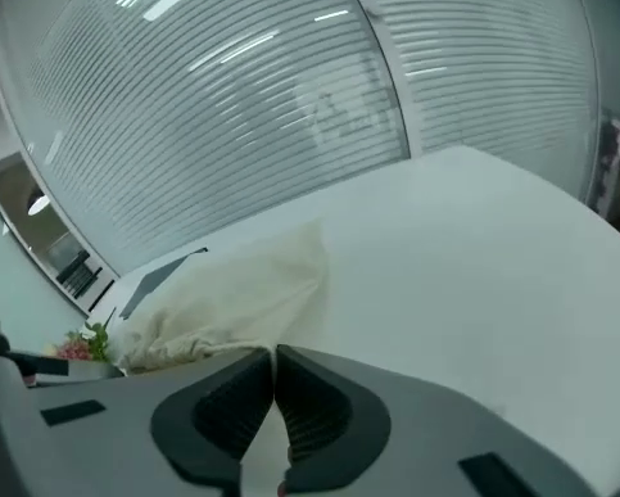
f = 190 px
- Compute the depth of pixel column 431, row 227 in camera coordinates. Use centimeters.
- Close to 22.6 cm.
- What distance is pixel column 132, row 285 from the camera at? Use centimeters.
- Its depth is about 42.2 cm.
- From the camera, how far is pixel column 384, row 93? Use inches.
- Its depth is about 13.3 in.
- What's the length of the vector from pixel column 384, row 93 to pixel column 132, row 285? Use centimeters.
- Somewhere around 81.6 cm.
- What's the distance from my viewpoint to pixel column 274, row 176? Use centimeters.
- Depth: 42.6 cm.
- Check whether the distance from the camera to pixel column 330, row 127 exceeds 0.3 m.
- yes
